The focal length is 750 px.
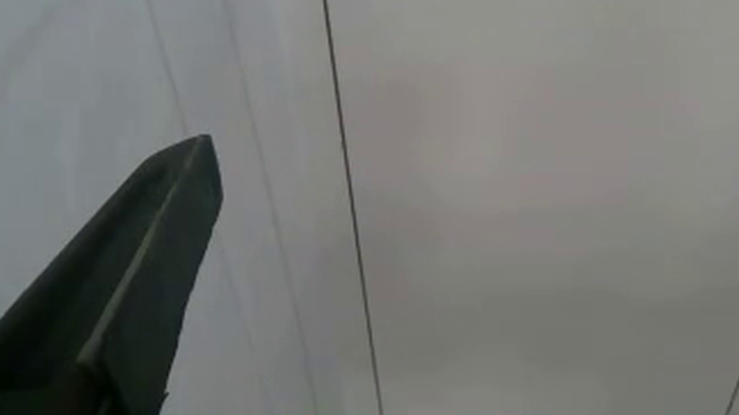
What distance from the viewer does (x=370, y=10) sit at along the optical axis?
1.560ft

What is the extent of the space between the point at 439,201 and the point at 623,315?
0.227 meters

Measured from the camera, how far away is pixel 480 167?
56.1cm

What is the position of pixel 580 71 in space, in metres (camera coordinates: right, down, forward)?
(0.146, -0.094, 0.501)

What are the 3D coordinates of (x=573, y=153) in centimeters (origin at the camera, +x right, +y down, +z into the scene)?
(15.5, -4.1, 54.9)

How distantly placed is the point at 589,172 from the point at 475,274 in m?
0.144

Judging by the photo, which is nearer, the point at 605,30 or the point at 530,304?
the point at 605,30

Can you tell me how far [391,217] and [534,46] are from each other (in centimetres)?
18.5

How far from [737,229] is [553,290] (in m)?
0.165

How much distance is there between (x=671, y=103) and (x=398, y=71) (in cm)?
19.9

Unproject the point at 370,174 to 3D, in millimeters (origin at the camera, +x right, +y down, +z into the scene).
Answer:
(2, -26, 567)

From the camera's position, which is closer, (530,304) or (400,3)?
(400,3)

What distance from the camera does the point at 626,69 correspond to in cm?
49.8

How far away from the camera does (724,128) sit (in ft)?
1.736

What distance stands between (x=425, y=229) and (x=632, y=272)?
0.627ft

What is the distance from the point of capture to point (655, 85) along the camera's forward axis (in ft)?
1.662

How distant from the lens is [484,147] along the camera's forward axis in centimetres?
54.6

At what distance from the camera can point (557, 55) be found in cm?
49.3

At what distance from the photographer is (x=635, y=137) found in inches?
21.17

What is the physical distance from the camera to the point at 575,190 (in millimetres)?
574
